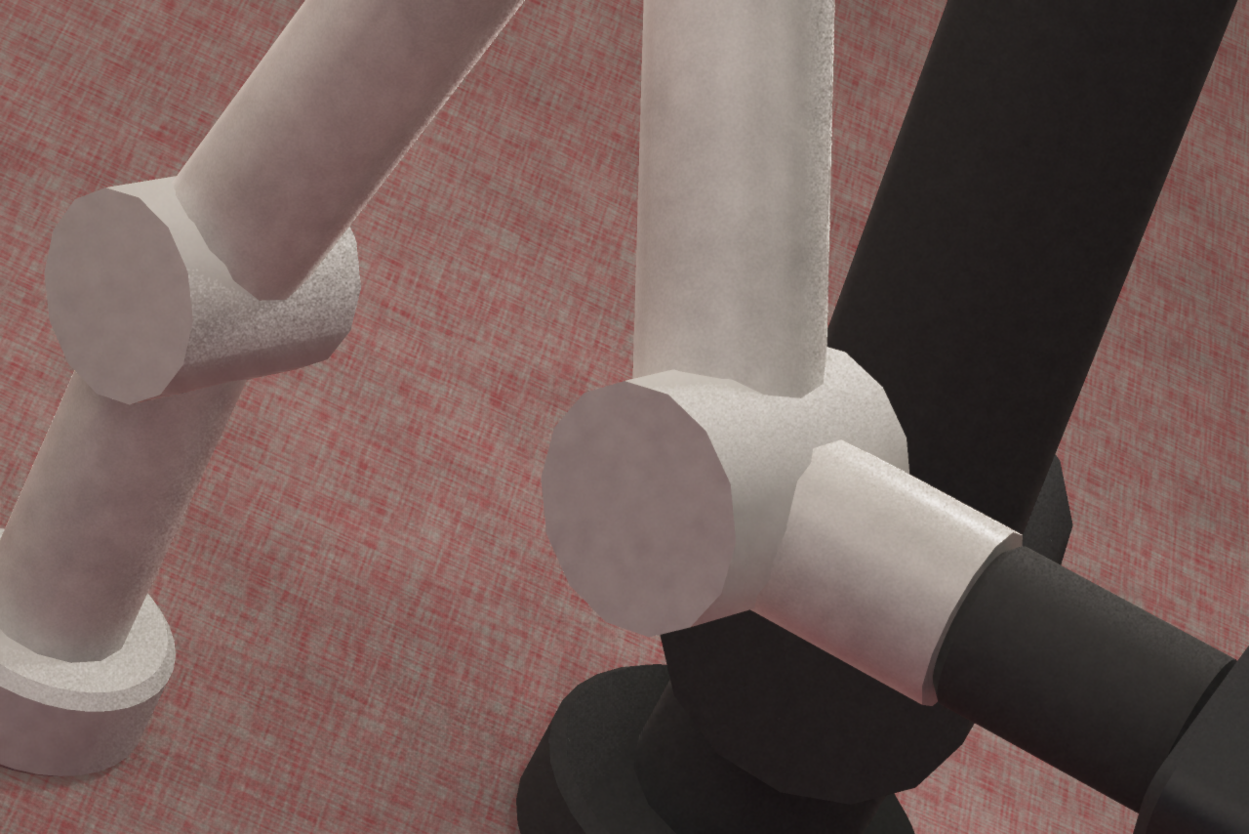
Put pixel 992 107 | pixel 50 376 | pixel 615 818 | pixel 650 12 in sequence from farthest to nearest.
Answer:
pixel 50 376
pixel 615 818
pixel 992 107
pixel 650 12

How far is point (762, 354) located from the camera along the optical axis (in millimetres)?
1124

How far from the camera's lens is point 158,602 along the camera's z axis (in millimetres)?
1504

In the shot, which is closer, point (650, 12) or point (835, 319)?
point (650, 12)

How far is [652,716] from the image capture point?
1484 millimetres

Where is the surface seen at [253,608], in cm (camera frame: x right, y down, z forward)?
(-12.1, 6.3, 152.2)

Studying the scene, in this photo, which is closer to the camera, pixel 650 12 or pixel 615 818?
pixel 650 12

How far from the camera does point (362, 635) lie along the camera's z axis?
60.43 inches

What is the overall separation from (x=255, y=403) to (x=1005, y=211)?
0.37 m

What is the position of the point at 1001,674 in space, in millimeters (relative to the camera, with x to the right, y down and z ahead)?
(89, 61, 1097)

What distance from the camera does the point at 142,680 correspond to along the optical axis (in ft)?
4.63

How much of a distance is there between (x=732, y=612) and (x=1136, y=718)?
10.3 centimetres

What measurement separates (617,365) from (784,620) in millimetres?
612

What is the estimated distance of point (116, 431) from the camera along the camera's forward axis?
53.38 inches

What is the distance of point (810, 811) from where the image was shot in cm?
144.6

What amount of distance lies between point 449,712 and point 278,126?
295 millimetres

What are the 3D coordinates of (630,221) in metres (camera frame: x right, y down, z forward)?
(0.002, -0.076, 1.819)

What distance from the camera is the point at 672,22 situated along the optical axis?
1.14 m

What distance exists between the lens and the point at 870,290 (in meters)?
1.37

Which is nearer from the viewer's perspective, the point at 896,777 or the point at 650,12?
the point at 650,12

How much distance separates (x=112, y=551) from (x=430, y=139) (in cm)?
45.7

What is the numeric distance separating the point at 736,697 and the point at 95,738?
0.637 ft

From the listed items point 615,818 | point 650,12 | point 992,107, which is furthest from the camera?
point 615,818
